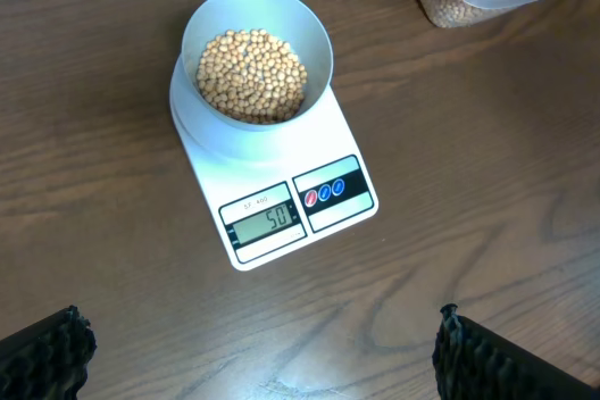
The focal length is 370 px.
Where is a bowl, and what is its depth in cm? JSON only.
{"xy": [284, 17], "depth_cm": 31.1}
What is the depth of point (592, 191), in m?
0.416
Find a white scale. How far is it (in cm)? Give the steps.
Position in the image: (284, 181)
Edge pixels: (194, 172), (341, 114)
Size in the image = sqrt((341 - 194)^2 + (172 - 114)^2) = 158 px
Real size ≈ 15.0 cm
Depth = focal length * real size / size in the image = 370 * 15.0 / 158 = 35.1 cm
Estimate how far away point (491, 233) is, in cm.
38.8
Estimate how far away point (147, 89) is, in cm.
35.5
